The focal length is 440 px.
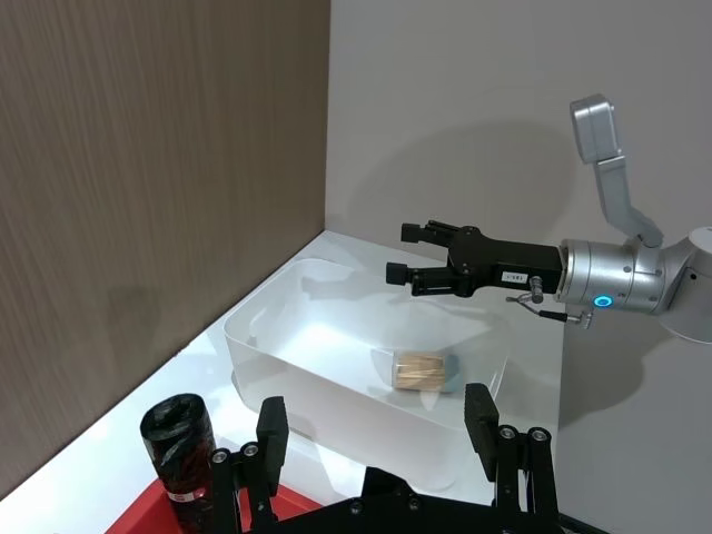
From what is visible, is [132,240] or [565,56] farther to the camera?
[565,56]

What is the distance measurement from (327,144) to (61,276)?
21.69 inches

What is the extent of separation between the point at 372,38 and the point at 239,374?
57.6 centimetres

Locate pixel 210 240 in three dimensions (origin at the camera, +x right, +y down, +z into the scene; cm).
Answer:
(-20.7, -2.9, 61.7)

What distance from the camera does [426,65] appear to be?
0.712 meters

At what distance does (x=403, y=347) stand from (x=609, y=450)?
23.12 inches

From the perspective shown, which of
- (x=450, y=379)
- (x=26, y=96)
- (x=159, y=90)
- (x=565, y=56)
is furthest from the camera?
(x=565, y=56)

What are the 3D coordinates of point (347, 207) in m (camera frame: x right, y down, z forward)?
(-0.020, -0.110, 0.898)

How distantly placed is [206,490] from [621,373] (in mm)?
757

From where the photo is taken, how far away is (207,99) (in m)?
0.538

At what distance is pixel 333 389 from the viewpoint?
16.81 inches

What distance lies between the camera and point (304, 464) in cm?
47.4

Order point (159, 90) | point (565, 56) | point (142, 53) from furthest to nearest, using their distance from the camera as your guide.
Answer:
1. point (565, 56)
2. point (159, 90)
3. point (142, 53)

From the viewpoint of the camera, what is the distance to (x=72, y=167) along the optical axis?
1.324ft

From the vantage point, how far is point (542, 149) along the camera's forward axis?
688 millimetres

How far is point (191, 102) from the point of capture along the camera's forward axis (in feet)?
1.688

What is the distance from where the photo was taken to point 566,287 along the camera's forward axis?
0.365 meters

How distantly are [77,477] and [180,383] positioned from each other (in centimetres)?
14.5

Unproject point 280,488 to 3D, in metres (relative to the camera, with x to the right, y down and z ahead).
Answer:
(-0.066, 0.196, 0.375)

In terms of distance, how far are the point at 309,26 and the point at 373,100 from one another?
0.526 ft

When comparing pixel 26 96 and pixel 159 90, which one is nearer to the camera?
pixel 26 96

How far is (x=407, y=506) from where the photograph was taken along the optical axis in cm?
13.3
